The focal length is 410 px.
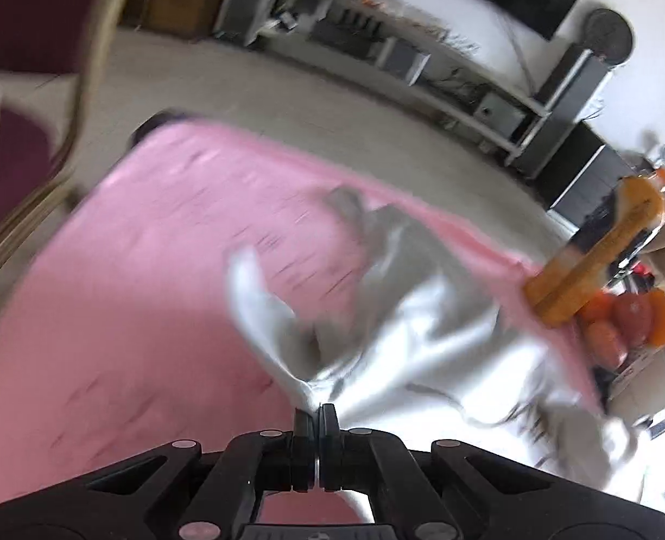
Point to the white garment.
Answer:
[426,338]

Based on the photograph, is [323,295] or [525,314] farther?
[525,314]

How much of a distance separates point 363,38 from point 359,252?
1.880m

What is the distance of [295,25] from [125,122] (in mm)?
1204

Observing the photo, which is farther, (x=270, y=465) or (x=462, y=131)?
(x=462, y=131)

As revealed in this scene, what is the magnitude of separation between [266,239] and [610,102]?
8.148ft

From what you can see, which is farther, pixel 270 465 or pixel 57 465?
pixel 57 465

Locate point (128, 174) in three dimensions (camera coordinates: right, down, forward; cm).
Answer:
(-22.9, -11.5, 41.0)

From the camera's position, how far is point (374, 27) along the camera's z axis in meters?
1.888

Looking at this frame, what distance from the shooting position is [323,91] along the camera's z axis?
188.7 centimetres

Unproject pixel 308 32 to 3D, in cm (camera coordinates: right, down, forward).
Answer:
(-12.0, -128.9, 190.1)

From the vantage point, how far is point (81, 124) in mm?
357

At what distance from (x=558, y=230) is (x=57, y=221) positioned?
2.265 m

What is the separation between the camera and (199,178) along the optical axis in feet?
1.476

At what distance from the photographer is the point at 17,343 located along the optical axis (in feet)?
0.766

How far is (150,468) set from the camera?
0.078 metres

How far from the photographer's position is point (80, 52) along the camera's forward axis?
1.042 ft

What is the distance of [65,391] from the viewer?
23.2 cm
